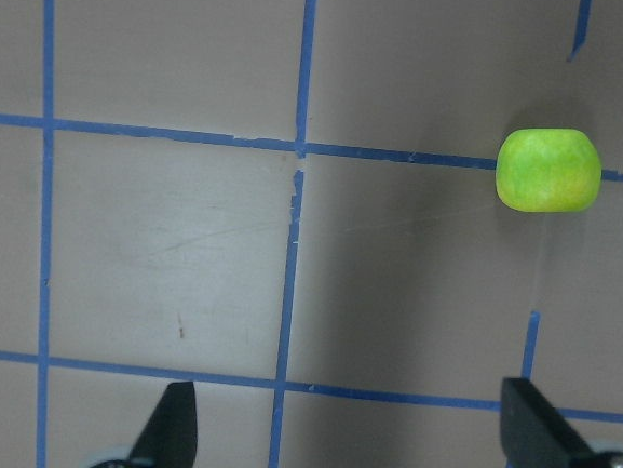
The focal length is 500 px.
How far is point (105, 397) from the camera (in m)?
0.508
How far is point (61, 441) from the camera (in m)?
0.515
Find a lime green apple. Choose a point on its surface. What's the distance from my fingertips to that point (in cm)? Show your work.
Where the fingertips would meet: pixel (345, 390), depth ≈ 16.0 cm
Lime green apple: pixel (549, 168), depth ≈ 39.7 cm
Ahead = object depth - fingertip depth = 39.7 - 16.0 = 23.7 cm
Right of the fingertips ≈ 18.0 cm
Down from the fingertips ≈ -9.1 cm
Straight-line distance = sqrt(ahead^2 + right^2 + down^2) = sqrt(23.7^2 + 18.0^2 + (-9.1)^2) = 31.1 cm
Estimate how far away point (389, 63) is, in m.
0.459
